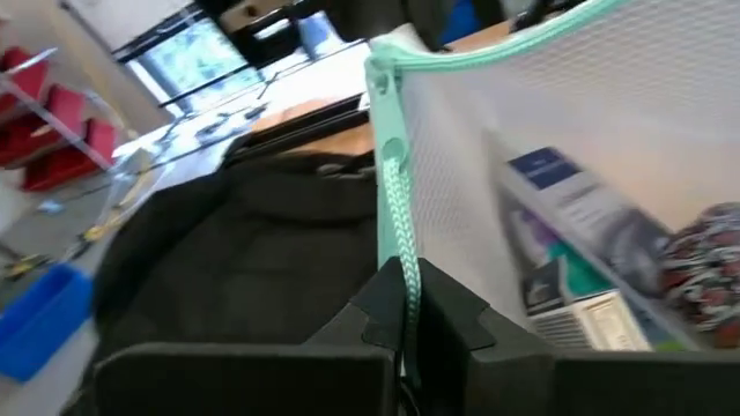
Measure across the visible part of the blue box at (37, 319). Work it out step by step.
Real size ≈ 35.4 cm
Edges: (16, 300), (63, 343)
Apparent size = √((63 - 16)² + (343 - 300)²) = 64 px
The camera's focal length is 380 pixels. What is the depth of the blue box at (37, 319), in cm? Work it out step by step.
Distance = focal length · real size / apparent size = 380 · 35.4 / 64 = 210.2 cm
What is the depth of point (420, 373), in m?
0.089
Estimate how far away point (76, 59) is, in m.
2.956
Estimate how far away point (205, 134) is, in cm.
316.9
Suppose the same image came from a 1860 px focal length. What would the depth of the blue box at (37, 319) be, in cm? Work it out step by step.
Distance = focal length · real size / apparent size = 1860 · 35.4 / 64 = 1028.8 cm
